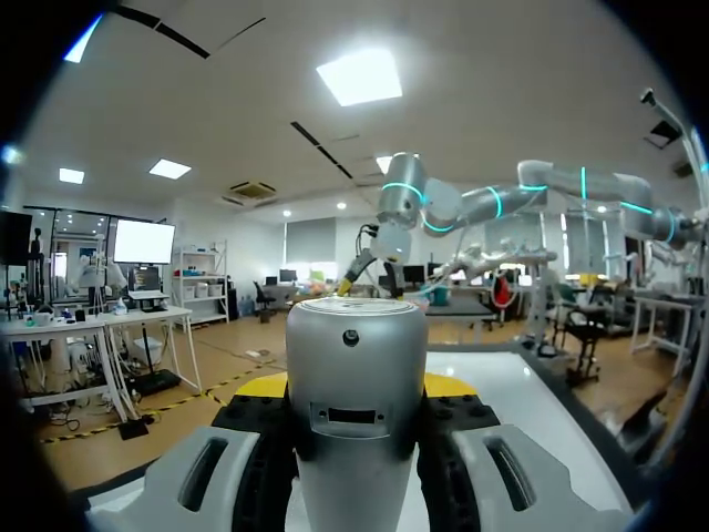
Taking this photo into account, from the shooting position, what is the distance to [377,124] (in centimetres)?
220.8

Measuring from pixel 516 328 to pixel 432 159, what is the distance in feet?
10.74

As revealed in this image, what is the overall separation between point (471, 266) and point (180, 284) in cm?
463.1

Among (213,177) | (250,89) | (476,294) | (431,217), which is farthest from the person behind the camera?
(476,294)

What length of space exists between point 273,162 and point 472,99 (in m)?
2.69

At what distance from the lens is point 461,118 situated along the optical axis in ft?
6.35

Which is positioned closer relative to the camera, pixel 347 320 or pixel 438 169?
pixel 347 320

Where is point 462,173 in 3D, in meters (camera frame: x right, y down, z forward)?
(1.671, -1.638, 3.317)

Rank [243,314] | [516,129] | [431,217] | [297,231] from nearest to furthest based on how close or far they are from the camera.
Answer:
[431,217]
[516,129]
[243,314]
[297,231]

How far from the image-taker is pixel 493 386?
0.44 m

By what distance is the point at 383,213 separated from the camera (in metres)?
0.51

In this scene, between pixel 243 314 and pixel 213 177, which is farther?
pixel 243 314

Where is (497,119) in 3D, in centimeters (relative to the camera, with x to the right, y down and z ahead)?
(148.7, -166.9, 179.0)

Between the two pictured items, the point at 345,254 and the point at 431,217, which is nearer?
the point at 431,217

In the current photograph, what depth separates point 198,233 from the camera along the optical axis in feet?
13.43

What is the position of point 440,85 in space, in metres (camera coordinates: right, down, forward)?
(0.718, -1.681, 1.501)

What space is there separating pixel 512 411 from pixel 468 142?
9.922 ft

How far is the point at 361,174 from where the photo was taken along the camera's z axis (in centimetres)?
357.3

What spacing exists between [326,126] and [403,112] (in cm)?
86.7

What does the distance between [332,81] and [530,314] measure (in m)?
2.73

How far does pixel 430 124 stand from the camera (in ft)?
7.05

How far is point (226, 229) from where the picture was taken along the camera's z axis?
4781mm

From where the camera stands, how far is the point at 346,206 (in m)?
5.00
